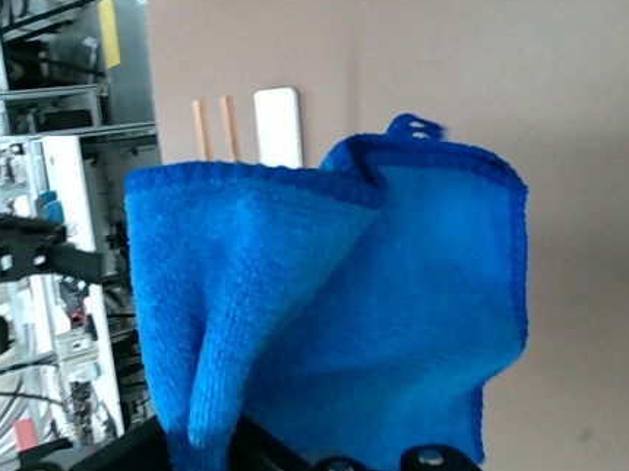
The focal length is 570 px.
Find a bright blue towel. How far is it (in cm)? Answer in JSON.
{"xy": [340, 303], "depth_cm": 14.6}
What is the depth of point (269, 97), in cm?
93.8
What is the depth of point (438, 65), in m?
0.629
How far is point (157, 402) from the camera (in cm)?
13.3
